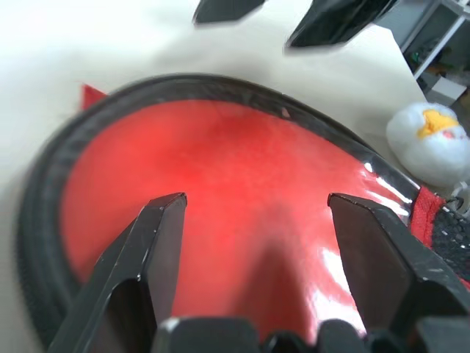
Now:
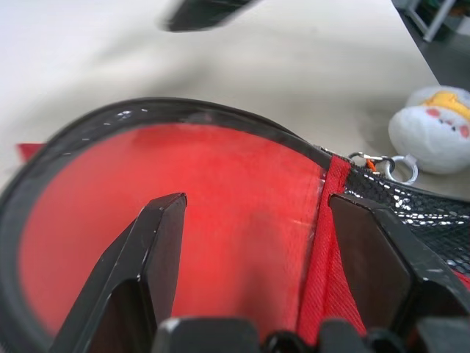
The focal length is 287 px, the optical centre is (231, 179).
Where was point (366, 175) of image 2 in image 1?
moved
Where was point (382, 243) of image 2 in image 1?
on the gripper
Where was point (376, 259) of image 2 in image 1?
on the gripper
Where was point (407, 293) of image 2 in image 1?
on the gripper
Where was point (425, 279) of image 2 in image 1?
on the gripper
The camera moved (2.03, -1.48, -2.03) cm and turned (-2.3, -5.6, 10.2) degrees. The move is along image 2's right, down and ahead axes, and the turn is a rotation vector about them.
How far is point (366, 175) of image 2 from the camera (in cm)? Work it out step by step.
Same point in image 1: it moved, so can't triangulate
Depth ~ 16.3 cm
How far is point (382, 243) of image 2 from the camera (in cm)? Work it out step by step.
Same point in image 1: it moves with the camera, so can't triangulate
Depth ~ 6.9 cm
